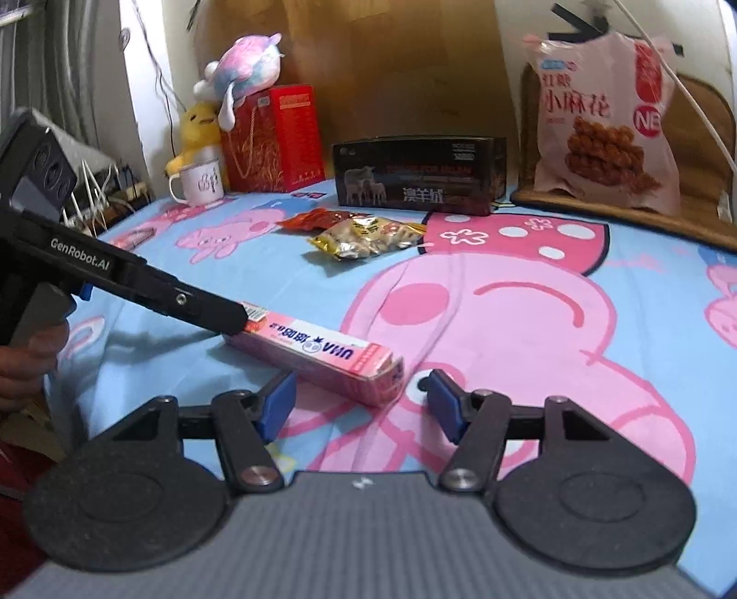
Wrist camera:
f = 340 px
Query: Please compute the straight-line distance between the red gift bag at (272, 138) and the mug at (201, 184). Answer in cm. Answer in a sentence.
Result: I get 18.0 cm.
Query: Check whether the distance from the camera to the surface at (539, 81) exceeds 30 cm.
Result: Yes.
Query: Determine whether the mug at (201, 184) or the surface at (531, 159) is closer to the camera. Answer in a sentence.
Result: It looks like the surface at (531, 159) is nearer.
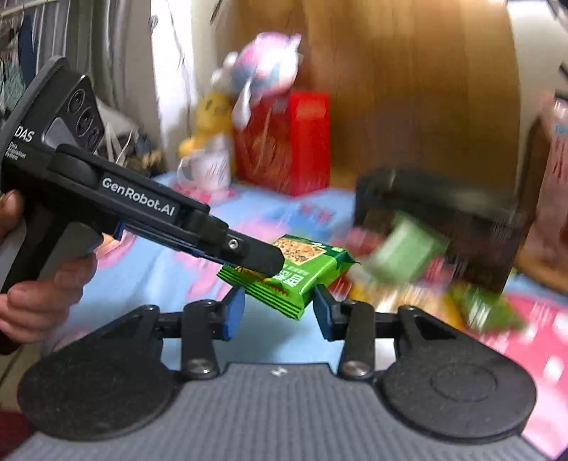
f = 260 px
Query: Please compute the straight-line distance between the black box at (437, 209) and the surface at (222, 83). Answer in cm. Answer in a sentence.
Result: I get 50.0 cm.
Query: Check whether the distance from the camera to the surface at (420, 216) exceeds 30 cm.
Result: No.
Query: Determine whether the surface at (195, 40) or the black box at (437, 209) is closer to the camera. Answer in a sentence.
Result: It looks like the black box at (437, 209) is nearer.
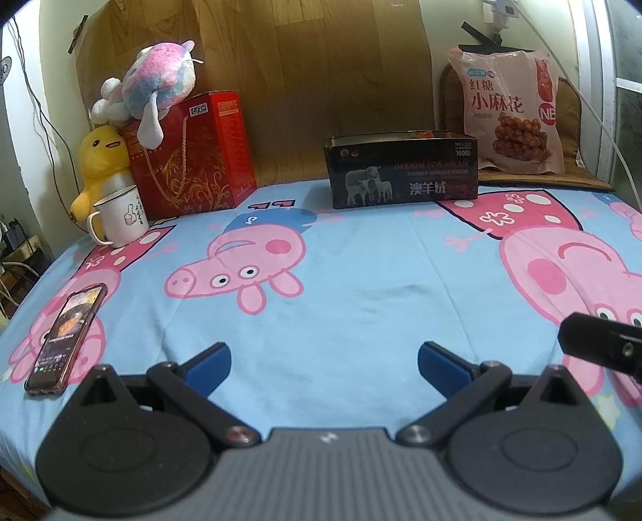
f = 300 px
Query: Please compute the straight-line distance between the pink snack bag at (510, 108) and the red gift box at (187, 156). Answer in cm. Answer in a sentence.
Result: I get 55.2 cm.
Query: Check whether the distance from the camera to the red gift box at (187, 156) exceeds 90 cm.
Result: No.
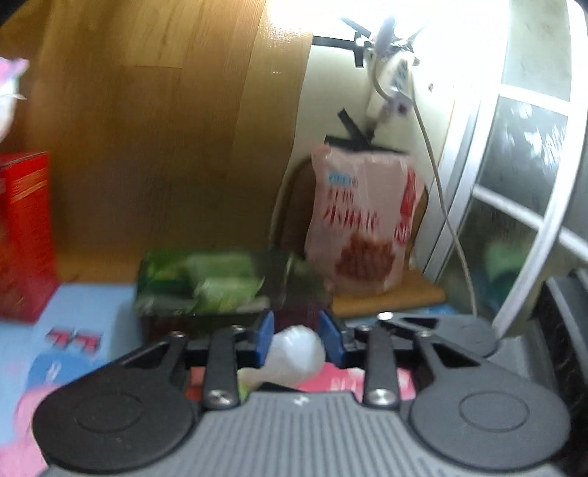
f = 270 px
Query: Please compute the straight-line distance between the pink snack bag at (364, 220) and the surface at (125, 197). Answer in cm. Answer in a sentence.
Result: I get 36.5 cm.
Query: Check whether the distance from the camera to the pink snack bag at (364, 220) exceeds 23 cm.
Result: Yes.
